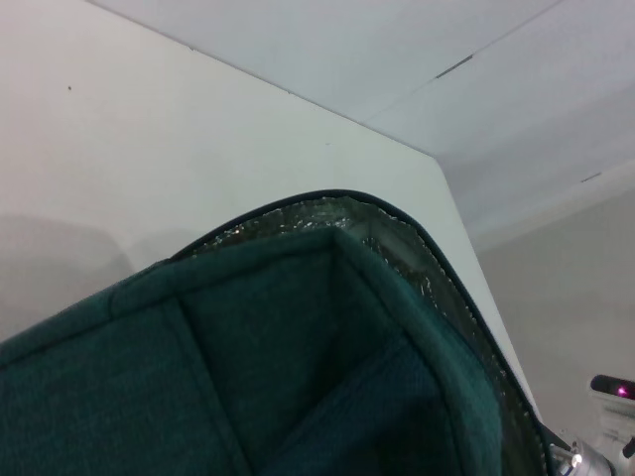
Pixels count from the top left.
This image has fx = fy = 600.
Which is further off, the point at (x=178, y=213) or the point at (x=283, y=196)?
The point at (x=283, y=196)

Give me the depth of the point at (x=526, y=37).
61.8 cm

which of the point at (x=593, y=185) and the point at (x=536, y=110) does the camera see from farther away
The point at (x=593, y=185)

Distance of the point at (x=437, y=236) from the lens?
78.3 cm

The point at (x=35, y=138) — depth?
34.0 cm

